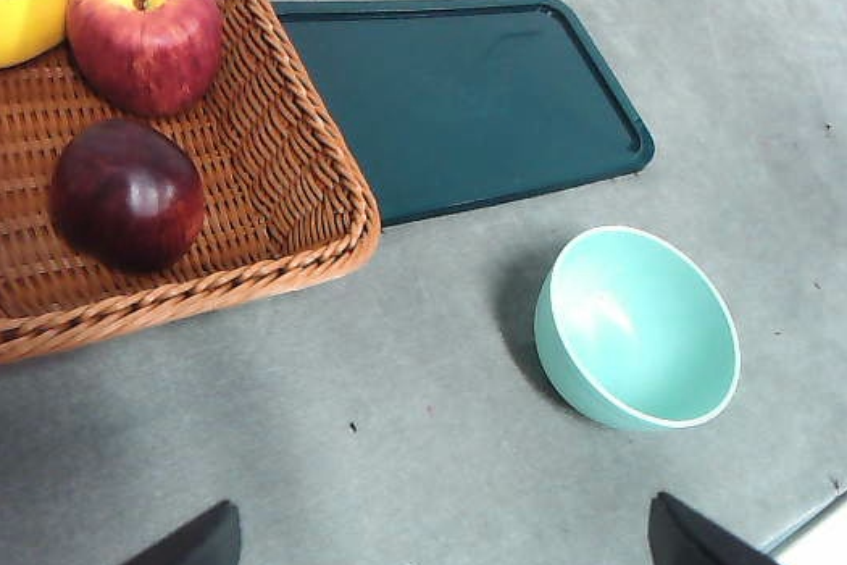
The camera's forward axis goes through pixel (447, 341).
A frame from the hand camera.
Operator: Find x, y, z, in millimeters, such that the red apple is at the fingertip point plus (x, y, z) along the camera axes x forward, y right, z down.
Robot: (202, -136, -168)
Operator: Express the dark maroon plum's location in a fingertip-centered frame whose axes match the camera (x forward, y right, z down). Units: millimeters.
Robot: (173, -130, -89)
